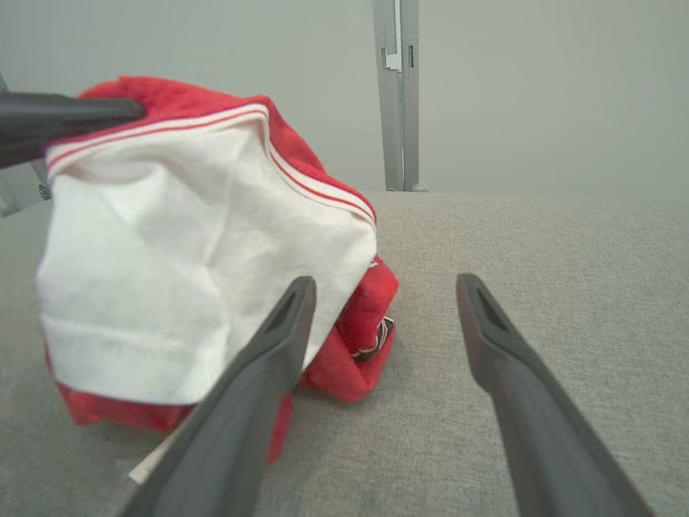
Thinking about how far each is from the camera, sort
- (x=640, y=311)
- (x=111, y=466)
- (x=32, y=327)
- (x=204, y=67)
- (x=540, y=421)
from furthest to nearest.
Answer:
(x=204, y=67) > (x=32, y=327) > (x=640, y=311) > (x=111, y=466) > (x=540, y=421)

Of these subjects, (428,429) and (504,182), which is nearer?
(428,429)

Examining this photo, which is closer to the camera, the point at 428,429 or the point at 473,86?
the point at 428,429

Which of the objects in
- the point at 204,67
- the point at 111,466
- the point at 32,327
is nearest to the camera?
the point at 111,466

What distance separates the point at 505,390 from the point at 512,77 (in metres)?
0.62

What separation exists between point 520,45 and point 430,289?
49.5 cm

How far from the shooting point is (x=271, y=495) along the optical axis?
15.9cm

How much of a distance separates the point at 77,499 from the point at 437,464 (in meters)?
0.17

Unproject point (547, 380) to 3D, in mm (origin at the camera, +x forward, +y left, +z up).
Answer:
(67, -41, -25)

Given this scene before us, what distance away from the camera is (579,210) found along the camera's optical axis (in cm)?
32.9

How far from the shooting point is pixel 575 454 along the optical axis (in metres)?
0.05

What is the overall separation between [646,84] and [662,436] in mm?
581

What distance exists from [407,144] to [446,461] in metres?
0.58

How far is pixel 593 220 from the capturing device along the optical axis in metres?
0.31

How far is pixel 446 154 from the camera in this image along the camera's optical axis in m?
0.64

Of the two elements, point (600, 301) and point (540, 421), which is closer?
point (540, 421)

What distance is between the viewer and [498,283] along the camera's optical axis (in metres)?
0.25

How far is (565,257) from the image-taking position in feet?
0.87

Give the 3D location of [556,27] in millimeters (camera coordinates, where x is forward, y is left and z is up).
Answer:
(495, -319, 349)

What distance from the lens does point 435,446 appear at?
0.546 feet

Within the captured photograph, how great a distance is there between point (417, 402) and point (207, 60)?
73.2 centimetres

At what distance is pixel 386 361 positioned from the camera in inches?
8.19

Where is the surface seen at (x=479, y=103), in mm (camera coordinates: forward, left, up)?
(581, -231, 264)
